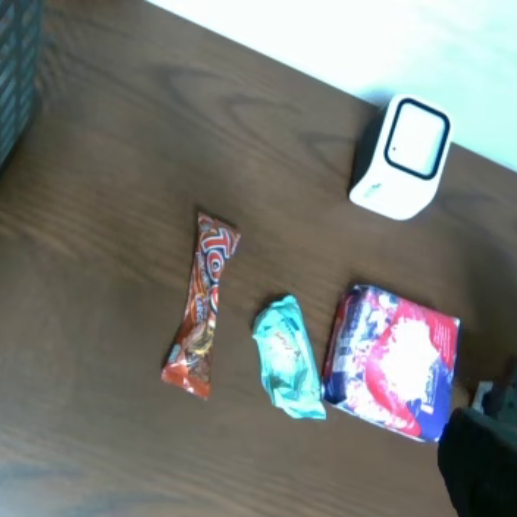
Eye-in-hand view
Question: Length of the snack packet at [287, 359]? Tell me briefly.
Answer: close to 11.2cm

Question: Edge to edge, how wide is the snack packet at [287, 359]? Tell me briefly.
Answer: 5.0cm or so.

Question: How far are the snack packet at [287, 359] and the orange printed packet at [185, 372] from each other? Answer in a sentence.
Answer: The distance is about 10.0cm.

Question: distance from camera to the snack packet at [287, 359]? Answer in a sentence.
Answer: The snack packet at [287, 359] sits about 46.4cm away.

